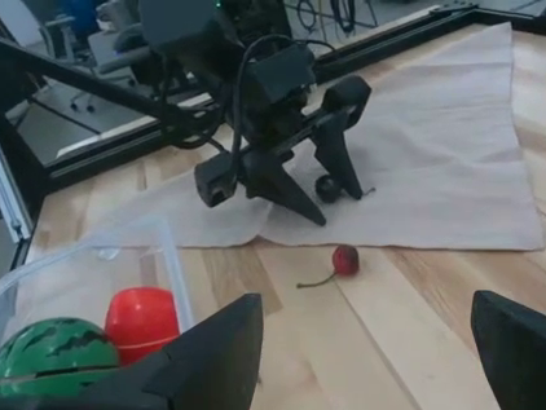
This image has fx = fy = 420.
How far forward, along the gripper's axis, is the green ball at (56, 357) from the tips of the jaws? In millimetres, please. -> ~83 millimetres
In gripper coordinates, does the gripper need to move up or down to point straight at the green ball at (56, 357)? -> down
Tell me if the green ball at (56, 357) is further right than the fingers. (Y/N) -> N
